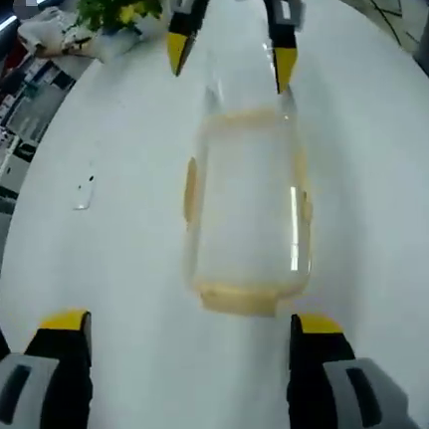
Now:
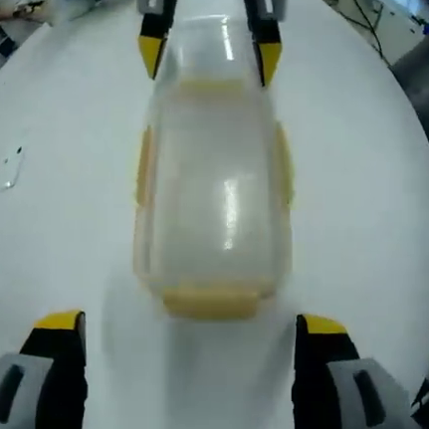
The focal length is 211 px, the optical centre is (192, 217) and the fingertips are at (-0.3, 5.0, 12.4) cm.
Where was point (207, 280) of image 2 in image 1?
[237, 283]
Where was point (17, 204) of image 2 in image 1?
[88, 224]
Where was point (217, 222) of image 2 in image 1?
[247, 234]
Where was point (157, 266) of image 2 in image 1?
[200, 272]
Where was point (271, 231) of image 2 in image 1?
[292, 239]
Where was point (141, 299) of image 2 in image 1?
[187, 300]
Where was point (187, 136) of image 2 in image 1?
[225, 164]
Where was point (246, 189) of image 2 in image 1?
[272, 205]
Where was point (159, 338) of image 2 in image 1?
[198, 335]
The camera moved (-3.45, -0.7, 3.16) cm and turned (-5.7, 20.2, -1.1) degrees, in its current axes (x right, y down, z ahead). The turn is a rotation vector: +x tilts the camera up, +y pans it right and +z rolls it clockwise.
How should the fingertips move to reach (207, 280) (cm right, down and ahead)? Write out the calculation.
In image 1: (237, 283)
Lens distortion: small
Corrected for the turn = (237, 283) rotated by (5.7, -20.2, 1.1) degrees = (160, 260)
Parallax in x = 160 - 207 = -47 px
Pixels from centre = 160 - 192 = -32 px
Depth = (focal length * move right - pixels from centre * move ahead) / parallax = (211 * (-3.45) - (-32) * 3.16) / (-47) = (-727.95 - (-101.12)) / (-47) = -626.83 / (-47) = 13.3 cm
Right of the camera = (x - centre x) * depth / focal length = (207 - 192) * 13.3 / 211 = 0.9 cm
Down from the camera = (y - centre y) * depth / focal length = (280 - 217) * 13.3 / 211 = 4.0 cm
Offset = (right, down, depth) - fingertips = (0.9, 4.0, 13.3) - (-0.3, 5.0, 12.4) = (1.2, -1.0, 0.9) cm
Between the fingers? maybe
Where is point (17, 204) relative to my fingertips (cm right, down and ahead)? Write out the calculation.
In image 1: (88, 224)
Lens distortion: too large to triangulate
Estimated depth ~ 19.0 cm
Right of the camera ~ -21.3 cm
Down from the camera ~ -1.6 cm
Offset = (right, down, depth) - fingertips = (-21.3, -1.6, 19.0) - (-0.3, 5.0, 12.4) = (-21.0, -6.6, 6.6) cm
Between the fingers? no
